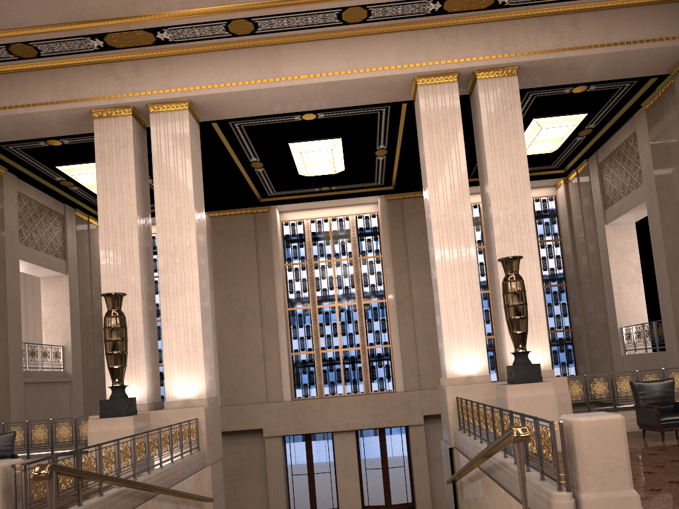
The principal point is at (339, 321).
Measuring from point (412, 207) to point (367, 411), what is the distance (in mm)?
5977

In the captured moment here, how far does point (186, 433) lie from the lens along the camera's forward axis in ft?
29.4

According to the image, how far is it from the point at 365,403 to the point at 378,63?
354 inches

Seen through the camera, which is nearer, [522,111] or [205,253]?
[205,253]

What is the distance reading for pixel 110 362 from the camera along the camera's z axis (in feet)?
28.2

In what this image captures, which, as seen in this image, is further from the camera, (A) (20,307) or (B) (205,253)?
(A) (20,307)

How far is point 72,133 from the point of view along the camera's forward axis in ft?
37.0

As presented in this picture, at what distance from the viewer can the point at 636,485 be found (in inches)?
220

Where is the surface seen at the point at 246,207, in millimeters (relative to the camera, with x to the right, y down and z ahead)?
(-2704, -3303, 16955)

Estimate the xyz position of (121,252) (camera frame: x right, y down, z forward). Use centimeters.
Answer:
(-381, -121, 1017)

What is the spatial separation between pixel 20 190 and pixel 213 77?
6108mm

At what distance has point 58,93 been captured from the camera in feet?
33.8

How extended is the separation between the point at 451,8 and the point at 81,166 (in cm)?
855

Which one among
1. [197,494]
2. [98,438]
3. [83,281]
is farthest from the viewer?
[83,281]

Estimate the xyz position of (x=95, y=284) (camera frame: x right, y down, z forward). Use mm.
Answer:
(-6906, -1046, 16556)

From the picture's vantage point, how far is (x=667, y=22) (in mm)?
9914

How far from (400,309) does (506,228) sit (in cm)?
691

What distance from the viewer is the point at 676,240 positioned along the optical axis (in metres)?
11.4

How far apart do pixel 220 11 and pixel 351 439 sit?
10915 millimetres

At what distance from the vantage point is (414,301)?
16.6 m

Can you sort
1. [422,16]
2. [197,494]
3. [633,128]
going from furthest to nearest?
[633,128], [422,16], [197,494]

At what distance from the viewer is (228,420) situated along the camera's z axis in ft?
53.2
